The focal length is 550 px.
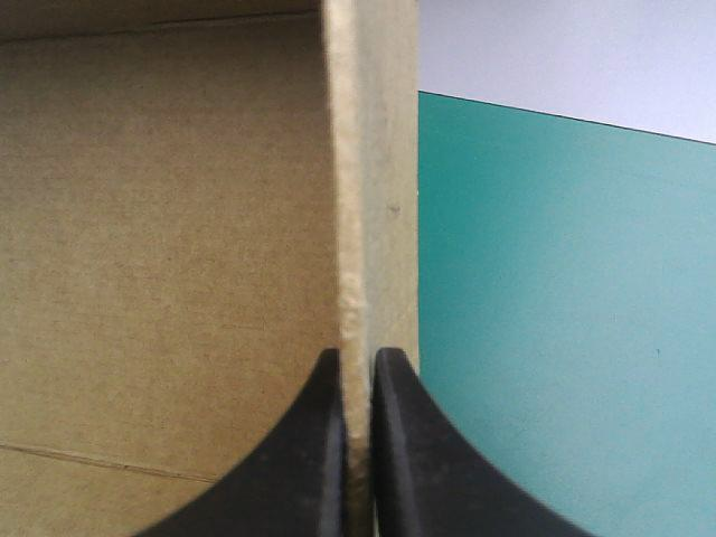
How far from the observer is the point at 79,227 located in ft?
0.657

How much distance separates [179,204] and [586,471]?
1.181 ft

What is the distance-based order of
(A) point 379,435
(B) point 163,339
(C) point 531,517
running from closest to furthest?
(C) point 531,517, (A) point 379,435, (B) point 163,339

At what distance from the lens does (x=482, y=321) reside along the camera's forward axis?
19.15 inches

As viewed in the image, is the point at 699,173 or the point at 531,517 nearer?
the point at 531,517

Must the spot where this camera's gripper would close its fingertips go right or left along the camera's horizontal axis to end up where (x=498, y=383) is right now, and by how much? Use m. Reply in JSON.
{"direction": "right", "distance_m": 0.115}

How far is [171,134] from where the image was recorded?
188 millimetres

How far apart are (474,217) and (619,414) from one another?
0.215 meters

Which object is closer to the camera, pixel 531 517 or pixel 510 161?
pixel 531 517

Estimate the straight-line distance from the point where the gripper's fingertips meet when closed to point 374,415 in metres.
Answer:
0.017

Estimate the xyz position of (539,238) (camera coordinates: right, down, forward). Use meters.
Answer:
(0.169, -0.003, 0.512)

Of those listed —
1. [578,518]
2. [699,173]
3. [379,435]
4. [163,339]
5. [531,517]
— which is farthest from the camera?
[699,173]

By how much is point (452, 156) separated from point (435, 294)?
0.167 meters

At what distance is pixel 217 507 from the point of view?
64 millimetres

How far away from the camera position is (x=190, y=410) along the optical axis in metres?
0.199

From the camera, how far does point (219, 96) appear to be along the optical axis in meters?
0.183

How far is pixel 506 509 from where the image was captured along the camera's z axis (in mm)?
65

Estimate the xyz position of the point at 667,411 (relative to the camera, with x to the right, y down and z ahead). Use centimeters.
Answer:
(22.8, 12.4, 41.0)

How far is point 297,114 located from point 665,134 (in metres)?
0.478

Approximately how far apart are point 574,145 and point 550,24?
0.185 meters

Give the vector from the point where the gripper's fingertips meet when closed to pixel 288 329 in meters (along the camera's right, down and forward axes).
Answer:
(-0.025, -0.002, 0.068)

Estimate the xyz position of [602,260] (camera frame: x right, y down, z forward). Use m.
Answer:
(0.214, 0.015, 0.484)

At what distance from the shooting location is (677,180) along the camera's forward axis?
1.655ft

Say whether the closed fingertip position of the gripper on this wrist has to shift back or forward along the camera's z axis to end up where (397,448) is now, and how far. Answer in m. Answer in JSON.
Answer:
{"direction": "back", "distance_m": 0.041}

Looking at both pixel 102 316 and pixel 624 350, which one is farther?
pixel 624 350

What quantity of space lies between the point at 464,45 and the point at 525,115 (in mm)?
141

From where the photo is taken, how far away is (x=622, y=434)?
410 millimetres
